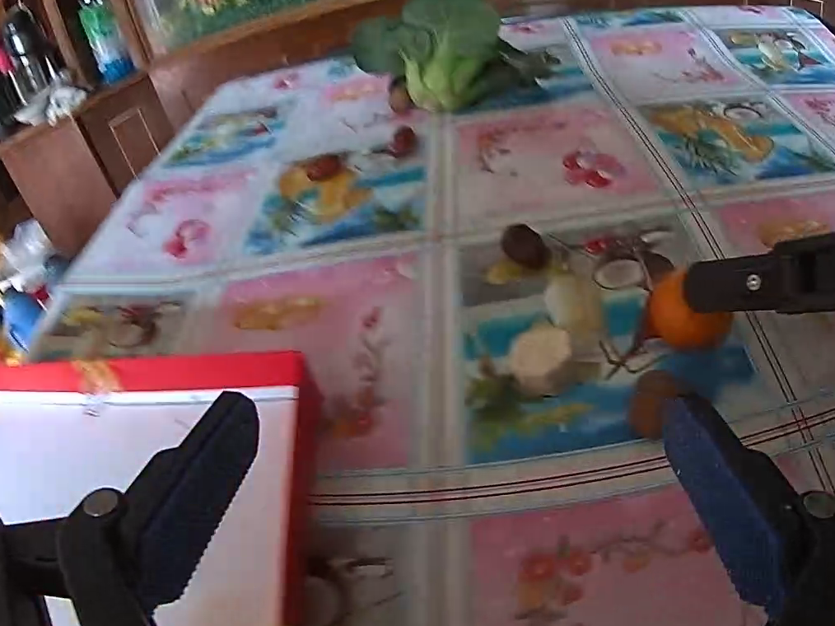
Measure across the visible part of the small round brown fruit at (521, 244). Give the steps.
Physical size ~ 2.7 cm
Endpoints: (503, 232), (548, 262)
Apparent size = sqrt((548 - 503)**2 + (262 - 232)**2) = 54 px
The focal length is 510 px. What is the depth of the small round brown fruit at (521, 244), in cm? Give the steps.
Distance = focal length * physical size / apparent size = 510 * 2.7 / 54 = 25.5 cm
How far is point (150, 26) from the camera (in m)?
1.131
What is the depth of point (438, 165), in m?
0.348
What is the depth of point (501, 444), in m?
0.183
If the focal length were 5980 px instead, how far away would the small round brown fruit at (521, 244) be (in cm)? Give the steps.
Distance = focal length * physical size / apparent size = 5980 * 2.7 / 54 = 299.0 cm
